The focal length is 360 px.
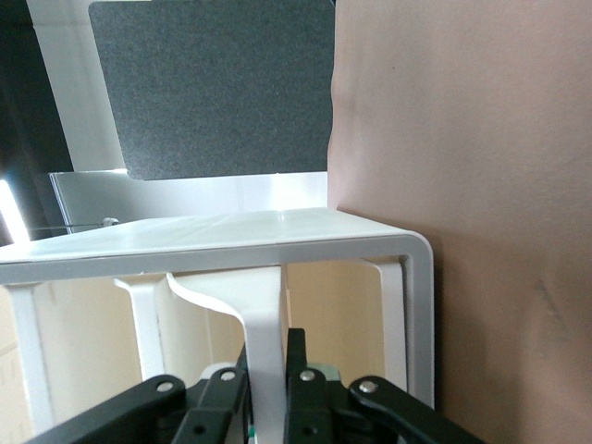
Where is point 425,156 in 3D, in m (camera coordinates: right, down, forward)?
(0.074, -0.040, 0.209)

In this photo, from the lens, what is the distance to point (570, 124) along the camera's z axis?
0.342 ft

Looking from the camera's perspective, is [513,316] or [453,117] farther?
[453,117]

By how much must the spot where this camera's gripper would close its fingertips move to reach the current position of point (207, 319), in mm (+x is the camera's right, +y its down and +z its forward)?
(-54, 4, 89)

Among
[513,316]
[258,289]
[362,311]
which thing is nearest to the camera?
[513,316]

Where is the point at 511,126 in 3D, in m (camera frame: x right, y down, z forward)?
(0.078, -0.037, 0.130)

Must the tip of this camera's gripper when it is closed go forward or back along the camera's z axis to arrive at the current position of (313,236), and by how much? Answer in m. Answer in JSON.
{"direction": "forward", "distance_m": 0.025}

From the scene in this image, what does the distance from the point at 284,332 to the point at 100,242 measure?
0.498 feet

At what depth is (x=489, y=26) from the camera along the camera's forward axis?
140mm

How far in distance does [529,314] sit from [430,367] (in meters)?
0.090

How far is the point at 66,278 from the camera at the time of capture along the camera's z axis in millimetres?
183

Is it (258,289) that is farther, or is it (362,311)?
(362,311)

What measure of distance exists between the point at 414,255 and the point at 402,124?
0.102 m

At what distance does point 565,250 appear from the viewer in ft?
0.355

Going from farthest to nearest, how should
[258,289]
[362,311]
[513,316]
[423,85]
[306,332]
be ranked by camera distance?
[306,332]
[362,311]
[423,85]
[258,289]
[513,316]

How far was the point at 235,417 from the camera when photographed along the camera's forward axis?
0.094 m

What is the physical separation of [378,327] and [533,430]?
99mm

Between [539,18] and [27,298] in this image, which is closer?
[539,18]

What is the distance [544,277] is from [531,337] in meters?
0.024

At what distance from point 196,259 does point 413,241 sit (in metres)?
0.113

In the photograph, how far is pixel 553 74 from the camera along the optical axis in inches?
4.31

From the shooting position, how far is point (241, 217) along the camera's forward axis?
346 mm

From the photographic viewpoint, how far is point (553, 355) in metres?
0.115

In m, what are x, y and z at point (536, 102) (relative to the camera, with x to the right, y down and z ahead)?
(0.078, -0.041, 0.117)

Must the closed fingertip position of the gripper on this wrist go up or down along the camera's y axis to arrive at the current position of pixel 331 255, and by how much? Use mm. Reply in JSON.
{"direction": "up", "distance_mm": 47}

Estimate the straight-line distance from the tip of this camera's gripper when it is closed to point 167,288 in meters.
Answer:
0.076

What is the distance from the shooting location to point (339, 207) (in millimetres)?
504
